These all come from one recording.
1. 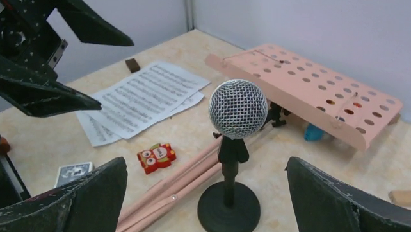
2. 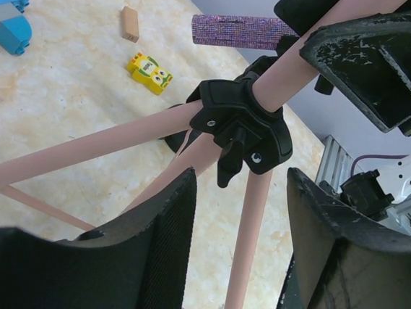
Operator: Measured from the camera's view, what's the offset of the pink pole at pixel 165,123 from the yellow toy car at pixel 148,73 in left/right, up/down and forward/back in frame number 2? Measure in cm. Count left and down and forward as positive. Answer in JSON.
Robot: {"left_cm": -11.5, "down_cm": 9.5, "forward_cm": -35.1}
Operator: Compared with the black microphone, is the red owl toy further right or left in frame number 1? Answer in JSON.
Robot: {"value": "left"}
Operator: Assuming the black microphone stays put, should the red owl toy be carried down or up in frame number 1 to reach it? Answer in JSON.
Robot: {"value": "down"}
